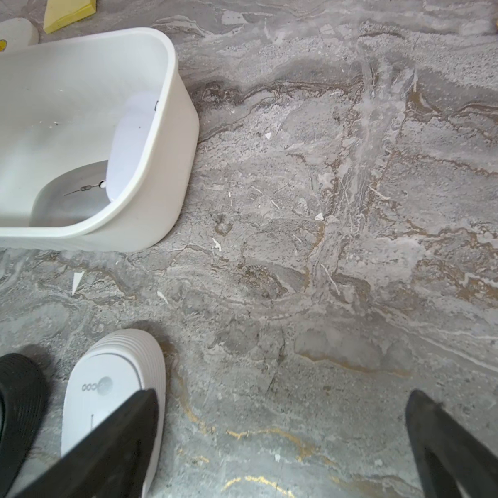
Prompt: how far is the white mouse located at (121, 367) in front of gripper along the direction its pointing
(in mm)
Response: Around 57 mm.

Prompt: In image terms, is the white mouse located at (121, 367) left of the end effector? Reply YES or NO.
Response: YES.

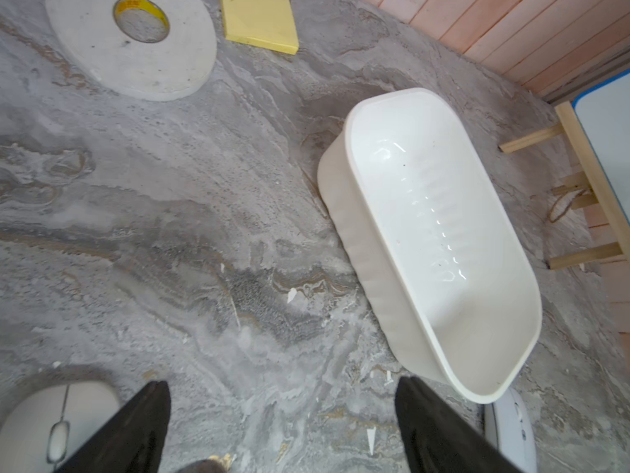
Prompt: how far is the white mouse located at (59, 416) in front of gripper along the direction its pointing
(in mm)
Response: Around 25 mm.

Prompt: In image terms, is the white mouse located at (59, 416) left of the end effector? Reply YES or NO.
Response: YES.

